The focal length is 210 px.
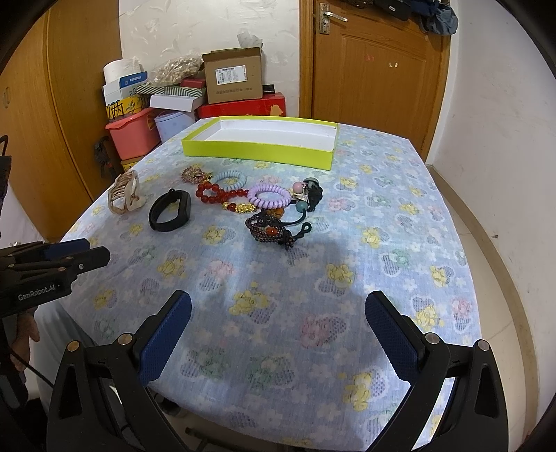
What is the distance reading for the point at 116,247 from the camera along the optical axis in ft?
0.68

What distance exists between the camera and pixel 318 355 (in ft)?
0.46

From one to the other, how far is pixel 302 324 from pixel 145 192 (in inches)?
11.31

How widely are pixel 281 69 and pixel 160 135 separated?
0.65 m

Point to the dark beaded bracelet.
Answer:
(269, 229)

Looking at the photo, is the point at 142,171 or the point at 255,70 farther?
the point at 255,70

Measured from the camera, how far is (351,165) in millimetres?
326

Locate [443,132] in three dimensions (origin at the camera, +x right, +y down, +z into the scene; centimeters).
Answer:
(109.6, -66.6, 96.2)

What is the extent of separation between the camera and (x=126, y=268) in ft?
0.62

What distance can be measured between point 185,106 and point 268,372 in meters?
0.91

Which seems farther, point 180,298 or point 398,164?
point 398,164

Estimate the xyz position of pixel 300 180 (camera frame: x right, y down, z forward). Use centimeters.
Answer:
(3.3, -7.5, 29.6)

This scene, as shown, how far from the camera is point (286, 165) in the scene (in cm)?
32.6

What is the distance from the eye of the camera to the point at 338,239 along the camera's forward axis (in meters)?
0.22

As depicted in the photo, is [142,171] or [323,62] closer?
[142,171]

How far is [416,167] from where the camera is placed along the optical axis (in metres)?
0.33

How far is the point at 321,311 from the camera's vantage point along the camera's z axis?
0.16 m

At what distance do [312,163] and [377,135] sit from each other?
10.05 inches
